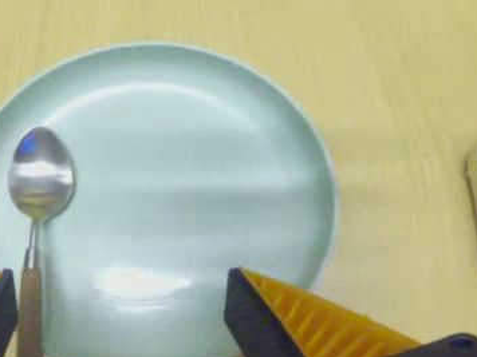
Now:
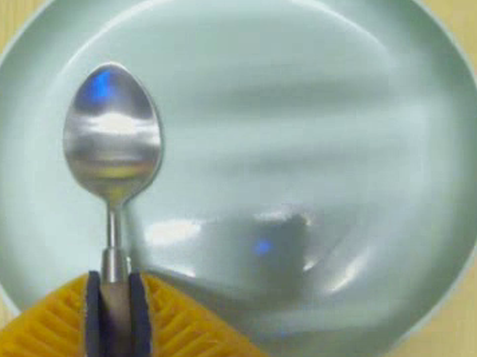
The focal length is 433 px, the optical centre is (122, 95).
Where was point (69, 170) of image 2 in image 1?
[12, 202]
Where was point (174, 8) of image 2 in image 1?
[116, 99]
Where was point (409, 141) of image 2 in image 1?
[271, 216]
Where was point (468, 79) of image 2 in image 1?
[329, 173]
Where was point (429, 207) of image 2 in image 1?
[282, 266]
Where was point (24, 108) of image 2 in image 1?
out of view
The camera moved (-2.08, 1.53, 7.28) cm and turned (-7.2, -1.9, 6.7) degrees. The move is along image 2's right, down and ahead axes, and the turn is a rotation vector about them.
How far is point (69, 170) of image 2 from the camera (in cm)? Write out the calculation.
In image 1: (12, 202)
Lens distortion: too large to triangulate
Depth by eye: about 17.6 cm
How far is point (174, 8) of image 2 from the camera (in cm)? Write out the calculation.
In image 1: (116, 99)
Lens distortion: too large to triangulate
Depth by eye: about 19.7 cm
